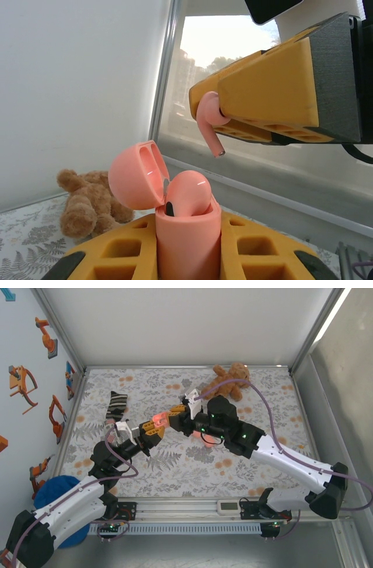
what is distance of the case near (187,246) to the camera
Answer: Close to 6.4 centimetres.
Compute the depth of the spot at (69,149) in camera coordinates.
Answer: The camera is 70.7 centimetres from the spot at (69,149).
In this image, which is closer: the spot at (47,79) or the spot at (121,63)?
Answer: The spot at (47,79), I think.
